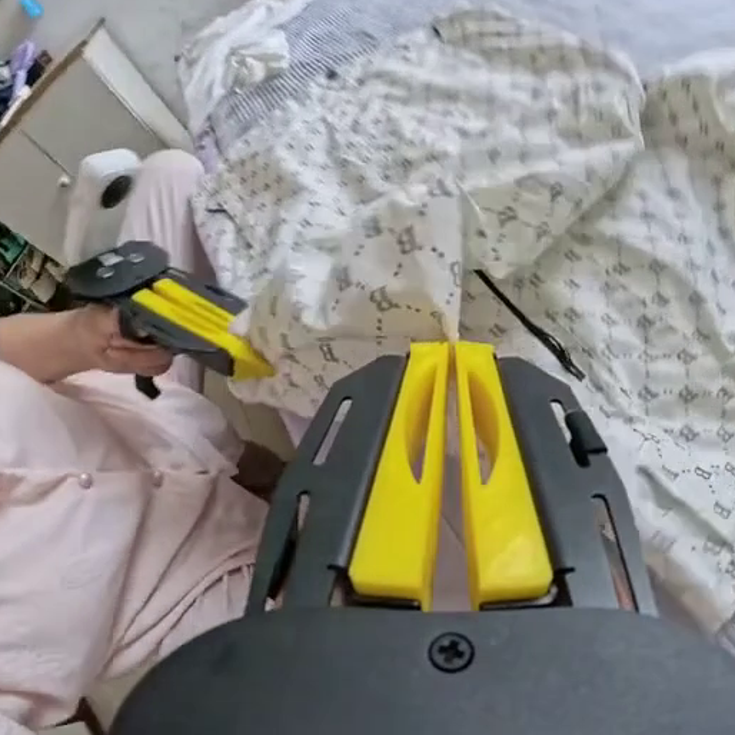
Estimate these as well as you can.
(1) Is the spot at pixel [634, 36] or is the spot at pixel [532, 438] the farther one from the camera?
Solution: the spot at pixel [634, 36]
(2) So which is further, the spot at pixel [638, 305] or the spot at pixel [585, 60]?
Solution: the spot at pixel [585, 60]
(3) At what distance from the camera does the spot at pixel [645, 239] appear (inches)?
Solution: approximately 9.9 inches
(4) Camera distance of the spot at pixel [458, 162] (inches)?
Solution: approximately 13.7 inches
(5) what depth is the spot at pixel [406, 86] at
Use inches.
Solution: approximately 17.4 inches
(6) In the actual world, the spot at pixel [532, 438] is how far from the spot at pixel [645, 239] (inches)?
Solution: approximately 10.8 inches
